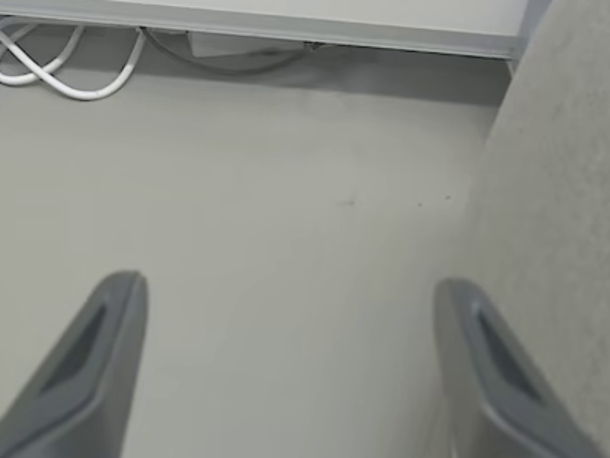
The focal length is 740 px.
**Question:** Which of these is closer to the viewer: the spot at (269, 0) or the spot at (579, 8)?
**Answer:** spot at (579, 8)

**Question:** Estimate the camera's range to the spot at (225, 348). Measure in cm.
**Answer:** 45.8

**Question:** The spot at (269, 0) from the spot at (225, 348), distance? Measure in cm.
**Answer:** 28.3

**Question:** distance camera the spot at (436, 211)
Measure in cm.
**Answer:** 55.9

